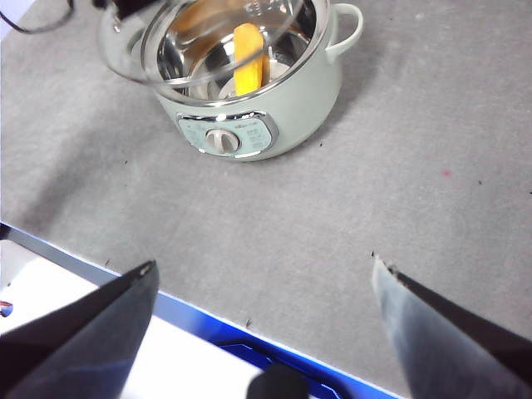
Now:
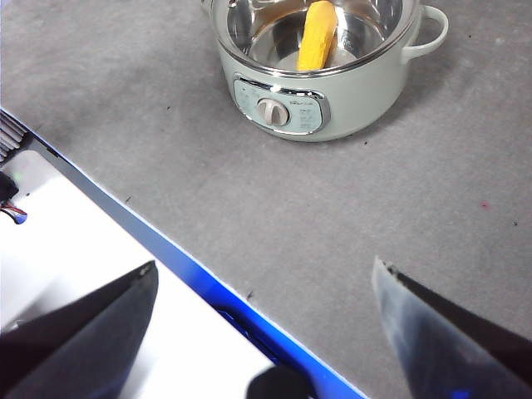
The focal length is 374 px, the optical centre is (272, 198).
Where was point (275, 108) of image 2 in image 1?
[223, 136]
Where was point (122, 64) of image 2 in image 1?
[72, 132]
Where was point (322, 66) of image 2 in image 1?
[260, 85]
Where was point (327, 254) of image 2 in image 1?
[312, 261]
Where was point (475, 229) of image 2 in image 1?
[443, 198]
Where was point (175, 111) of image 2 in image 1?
[133, 164]
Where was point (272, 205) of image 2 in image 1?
[248, 229]
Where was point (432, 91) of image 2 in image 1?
[370, 79]
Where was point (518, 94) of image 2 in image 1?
[449, 61]
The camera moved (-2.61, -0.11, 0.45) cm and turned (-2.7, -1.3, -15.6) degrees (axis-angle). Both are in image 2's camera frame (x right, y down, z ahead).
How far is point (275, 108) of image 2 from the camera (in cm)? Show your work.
In image 1: (223, 136)
Lens distortion: small
Corrected for the turn = (223, 136) rotated by (2.7, 1.3, 15.6) degrees = (252, 108)
Shift in x = 252 − 275 = -23 px
Pixels from centre = 252 − 272 = -20 px
Depth = (focal length × move right − pixels from centre × move ahead) ÷ shift = (374 × (-2.61) − (-20) × 0.45) ÷ (-23) = (-976.14 − (-9)) ÷ (-23) = -967.14 ÷ (-23) = 42.0 cm
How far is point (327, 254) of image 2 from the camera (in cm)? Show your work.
In image 1: (312, 261)
Lens distortion: small
Corrected for the turn = (312, 261) rotated by (2.7, 1.3, 15.6) degrees = (304, 253)
Shift in x = 304 − 327 = -23 px
Pixels from centre = 304 − 272 = 32 px
Depth = (focal length × move right − pixels from centre × move ahead) ÷ shift = (374 × (-2.61) − 32 × 0.45) ÷ (-23) = (-976.14 − 14.4) ÷ (-23) = -990.54 ÷ (-23) = 43.1 cm
